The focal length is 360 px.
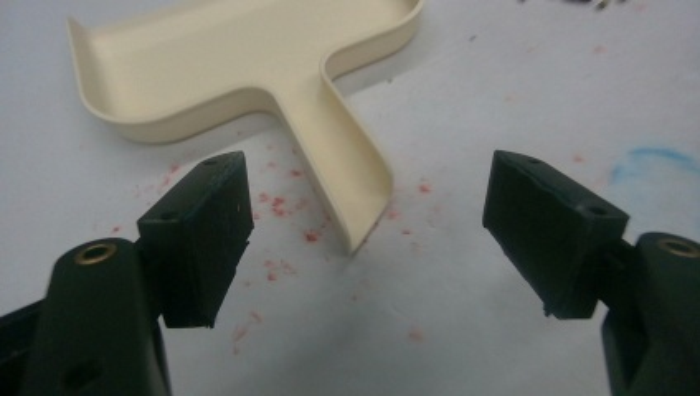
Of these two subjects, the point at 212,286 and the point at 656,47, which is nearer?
the point at 212,286

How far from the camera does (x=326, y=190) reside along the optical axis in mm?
152

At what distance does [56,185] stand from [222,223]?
13.2 cm

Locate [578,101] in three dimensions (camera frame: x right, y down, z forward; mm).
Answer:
(115, -49, 179)

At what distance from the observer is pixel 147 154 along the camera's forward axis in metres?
0.17

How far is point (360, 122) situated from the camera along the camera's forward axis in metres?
0.17

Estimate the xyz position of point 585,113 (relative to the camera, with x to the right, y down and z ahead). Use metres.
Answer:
(0.116, -0.042, 0.176)

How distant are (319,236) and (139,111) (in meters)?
0.12

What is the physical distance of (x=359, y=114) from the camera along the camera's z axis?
6.99 inches

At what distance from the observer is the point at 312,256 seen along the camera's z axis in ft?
0.47

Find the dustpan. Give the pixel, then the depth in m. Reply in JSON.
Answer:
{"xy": [248, 66], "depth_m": 0.198}

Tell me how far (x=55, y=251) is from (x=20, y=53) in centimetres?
14.0

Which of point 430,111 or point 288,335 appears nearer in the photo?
point 288,335

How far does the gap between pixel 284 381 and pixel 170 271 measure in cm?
7.1

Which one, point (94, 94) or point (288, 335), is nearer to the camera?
point (288, 335)

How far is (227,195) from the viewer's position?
0.293 ft

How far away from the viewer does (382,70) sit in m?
0.19

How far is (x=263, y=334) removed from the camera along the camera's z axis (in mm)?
130
